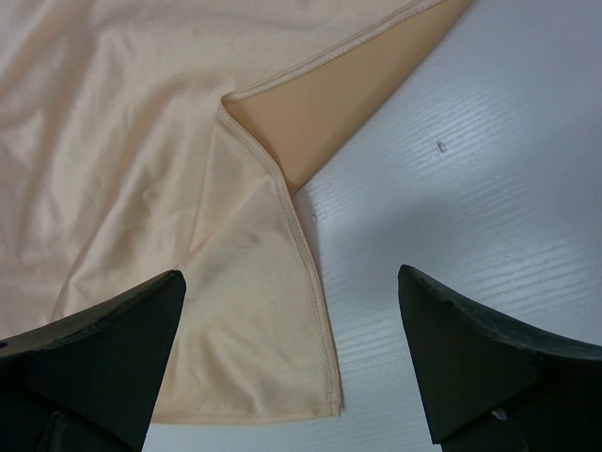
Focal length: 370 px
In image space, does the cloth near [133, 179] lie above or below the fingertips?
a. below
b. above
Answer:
b
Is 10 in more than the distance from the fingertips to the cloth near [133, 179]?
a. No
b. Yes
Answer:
b
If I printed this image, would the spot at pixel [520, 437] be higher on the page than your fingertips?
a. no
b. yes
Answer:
a
